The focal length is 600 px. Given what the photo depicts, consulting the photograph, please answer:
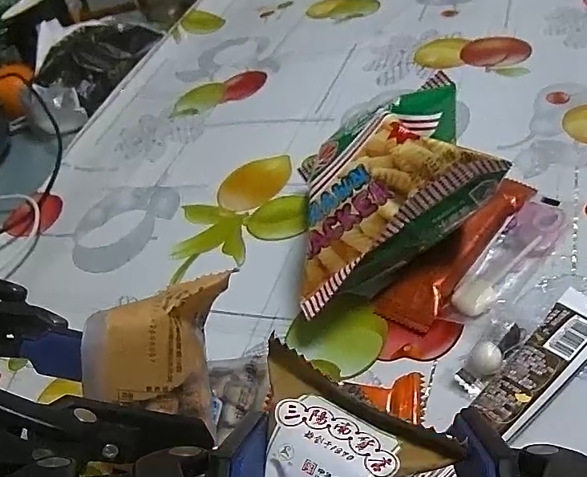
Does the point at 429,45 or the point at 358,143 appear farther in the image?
the point at 429,45

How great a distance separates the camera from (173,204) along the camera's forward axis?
43.4cm

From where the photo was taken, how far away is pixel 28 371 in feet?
1.160

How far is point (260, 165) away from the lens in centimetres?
43.7

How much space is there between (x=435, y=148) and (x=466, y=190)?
0.024 meters

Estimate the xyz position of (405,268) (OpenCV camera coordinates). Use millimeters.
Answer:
(58, 15, 307)

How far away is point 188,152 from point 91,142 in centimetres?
12.5

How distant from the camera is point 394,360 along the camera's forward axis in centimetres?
28.1

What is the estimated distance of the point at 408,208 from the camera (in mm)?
267

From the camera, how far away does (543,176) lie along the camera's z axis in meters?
0.344

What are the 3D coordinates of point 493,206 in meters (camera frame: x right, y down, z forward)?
(0.111, -0.019, 0.323)

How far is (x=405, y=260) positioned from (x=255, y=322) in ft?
0.297

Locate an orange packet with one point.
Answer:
(394, 402)

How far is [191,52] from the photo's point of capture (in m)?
0.644

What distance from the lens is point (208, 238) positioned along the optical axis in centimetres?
39.3

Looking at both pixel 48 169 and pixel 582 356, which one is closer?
pixel 582 356

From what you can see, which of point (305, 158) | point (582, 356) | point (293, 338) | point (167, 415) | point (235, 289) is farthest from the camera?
point (305, 158)

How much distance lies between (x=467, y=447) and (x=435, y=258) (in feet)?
0.618
